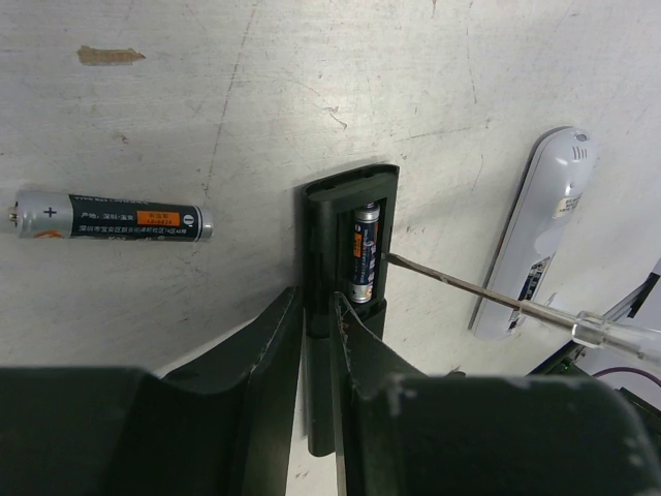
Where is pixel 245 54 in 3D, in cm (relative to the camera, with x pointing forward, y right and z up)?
(9.9, -2.0, 4.9)

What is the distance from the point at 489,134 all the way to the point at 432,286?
0.08 metres

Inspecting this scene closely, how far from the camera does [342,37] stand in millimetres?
112

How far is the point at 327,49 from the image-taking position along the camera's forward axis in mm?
111

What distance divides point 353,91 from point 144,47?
0.06m

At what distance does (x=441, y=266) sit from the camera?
213 mm

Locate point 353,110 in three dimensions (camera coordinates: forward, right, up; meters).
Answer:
(0.127, 0.008, 0.045)

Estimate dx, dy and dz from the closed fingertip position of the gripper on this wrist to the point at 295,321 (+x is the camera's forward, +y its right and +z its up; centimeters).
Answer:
(-2.1, -0.5, -0.5)

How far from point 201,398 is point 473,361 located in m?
0.32

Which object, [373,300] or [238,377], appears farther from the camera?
[373,300]

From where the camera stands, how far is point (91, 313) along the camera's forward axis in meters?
0.11

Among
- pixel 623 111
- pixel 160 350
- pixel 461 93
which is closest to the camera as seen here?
pixel 160 350

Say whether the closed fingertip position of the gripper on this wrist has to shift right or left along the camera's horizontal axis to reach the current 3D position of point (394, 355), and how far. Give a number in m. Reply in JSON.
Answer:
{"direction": "right", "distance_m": 0.019}

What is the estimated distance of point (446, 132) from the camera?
160 mm

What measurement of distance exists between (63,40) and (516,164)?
7.71 inches

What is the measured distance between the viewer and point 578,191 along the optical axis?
0.702 ft

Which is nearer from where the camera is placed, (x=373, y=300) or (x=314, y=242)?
(x=314, y=242)

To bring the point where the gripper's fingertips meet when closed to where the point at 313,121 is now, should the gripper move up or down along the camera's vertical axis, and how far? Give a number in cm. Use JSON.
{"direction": "up", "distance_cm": 5.6}

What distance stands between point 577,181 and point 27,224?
0.23m

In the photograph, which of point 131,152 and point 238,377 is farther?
point 131,152

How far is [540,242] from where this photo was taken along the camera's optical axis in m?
0.23

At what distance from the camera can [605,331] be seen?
0.354ft

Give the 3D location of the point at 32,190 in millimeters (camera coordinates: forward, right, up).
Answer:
(87, -64, 13)

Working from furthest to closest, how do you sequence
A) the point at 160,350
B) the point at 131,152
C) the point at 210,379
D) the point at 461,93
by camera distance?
1. the point at 461,93
2. the point at 160,350
3. the point at 131,152
4. the point at 210,379

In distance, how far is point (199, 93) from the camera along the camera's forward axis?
0.10 m

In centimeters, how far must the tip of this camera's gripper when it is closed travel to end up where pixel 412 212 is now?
5.8
